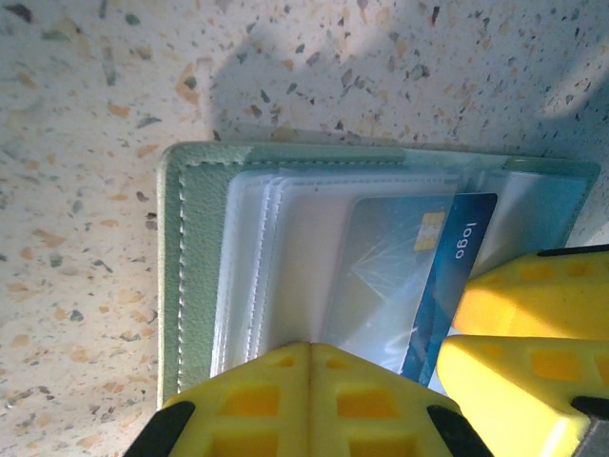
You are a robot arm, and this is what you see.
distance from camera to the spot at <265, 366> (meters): 0.077
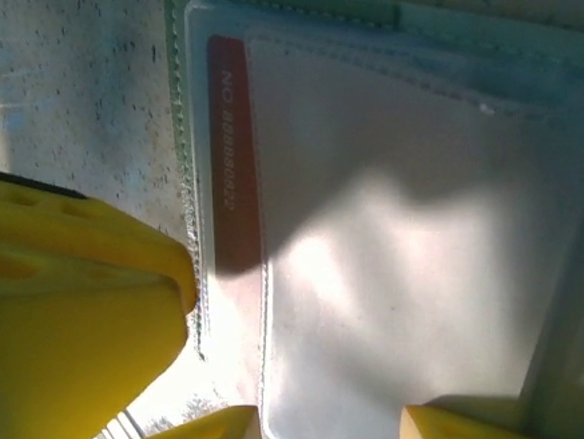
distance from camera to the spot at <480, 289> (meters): 0.072
